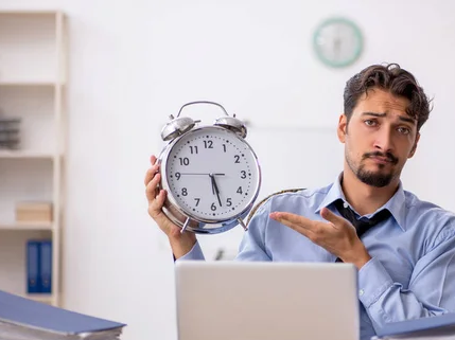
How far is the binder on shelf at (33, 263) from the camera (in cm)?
452.0
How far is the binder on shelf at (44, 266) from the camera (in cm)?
452.3
